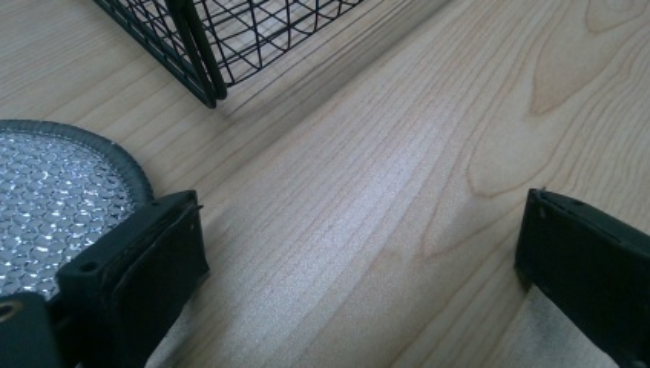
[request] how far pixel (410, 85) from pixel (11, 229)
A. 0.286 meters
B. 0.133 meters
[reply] B
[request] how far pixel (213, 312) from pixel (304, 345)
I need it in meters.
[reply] 0.026 meters.
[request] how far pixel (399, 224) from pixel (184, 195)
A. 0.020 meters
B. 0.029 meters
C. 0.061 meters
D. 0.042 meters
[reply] C
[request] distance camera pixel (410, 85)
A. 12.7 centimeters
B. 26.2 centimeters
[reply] A
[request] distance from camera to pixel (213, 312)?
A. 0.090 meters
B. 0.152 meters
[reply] A
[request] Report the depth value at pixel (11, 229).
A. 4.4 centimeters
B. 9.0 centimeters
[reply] B
